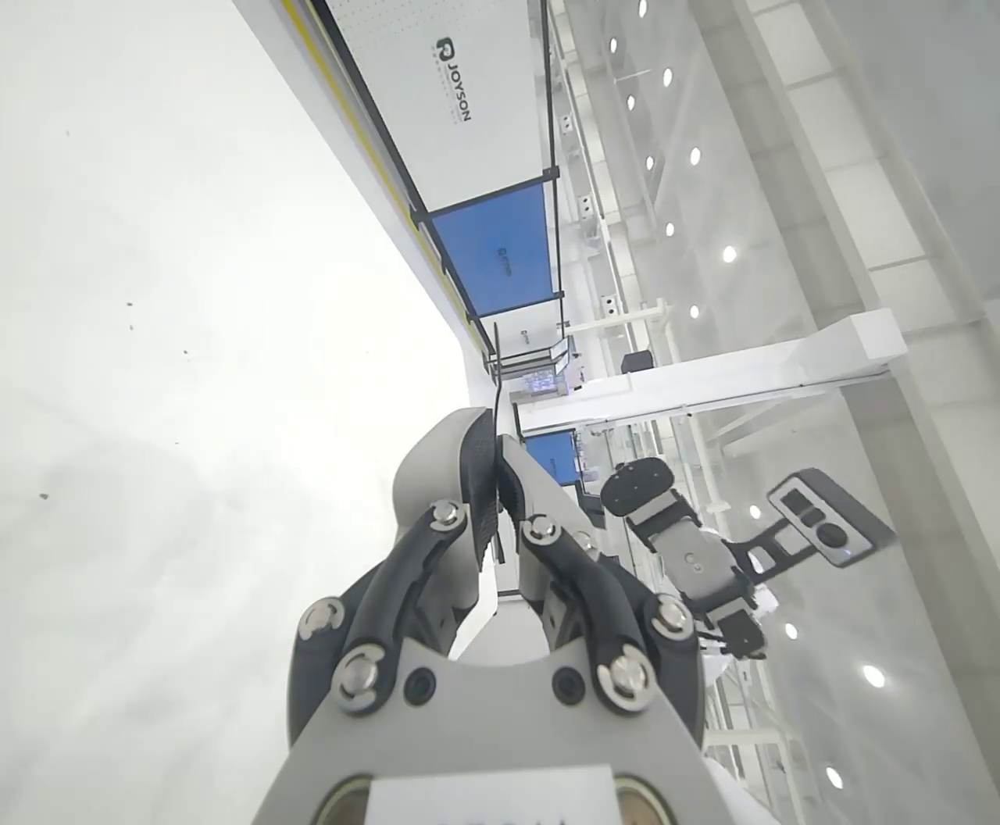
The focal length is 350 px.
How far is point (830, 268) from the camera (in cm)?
310.8
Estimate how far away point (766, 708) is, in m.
3.963
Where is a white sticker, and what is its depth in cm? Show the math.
Position in the image: (553, 794)
Edge pixels: (369, 794), (615, 794)
Size in the image = 615 − 369 = 246 px
Real size ≈ 3.6 cm
Depth = focal length × real size / size in the image = 350 × 3.6 / 246 = 5.1 cm
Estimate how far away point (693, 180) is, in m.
4.416
